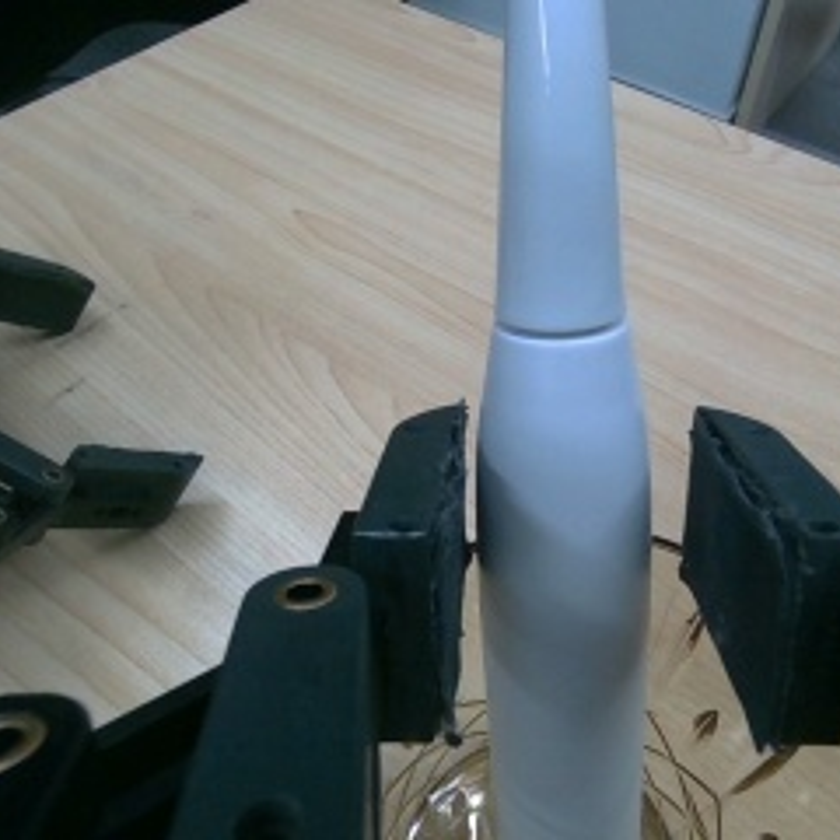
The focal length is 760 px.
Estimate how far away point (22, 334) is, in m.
0.28
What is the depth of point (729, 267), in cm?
31.0
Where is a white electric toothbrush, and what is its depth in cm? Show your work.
Location: (561, 442)
Edge pixels: (481, 420), (642, 420)
Size in pixels = 642 − 481 = 161 px
Real size ≈ 1.9 cm
Distance from the camera = focal length × real size / size in pixels = 760 × 1.9 / 161 = 9.0 cm
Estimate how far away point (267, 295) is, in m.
0.29
